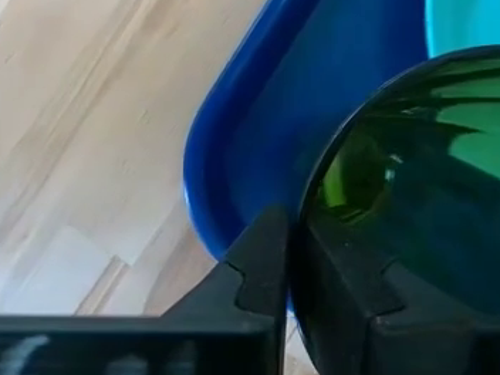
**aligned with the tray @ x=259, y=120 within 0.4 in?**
nope

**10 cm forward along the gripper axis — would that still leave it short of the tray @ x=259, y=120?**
yep

